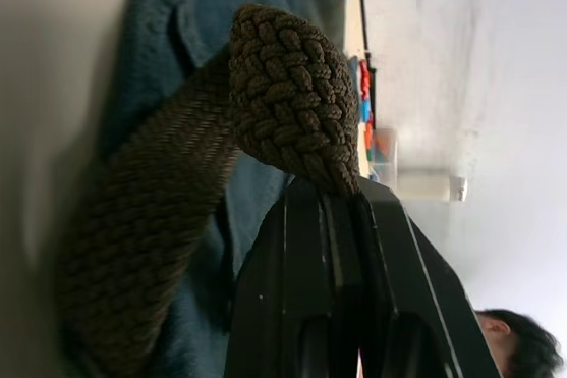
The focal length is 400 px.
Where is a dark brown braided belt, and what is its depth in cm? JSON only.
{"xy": [274, 97], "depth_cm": 8.0}
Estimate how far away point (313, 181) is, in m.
0.079
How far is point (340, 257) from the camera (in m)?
0.064
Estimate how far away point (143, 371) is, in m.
0.092
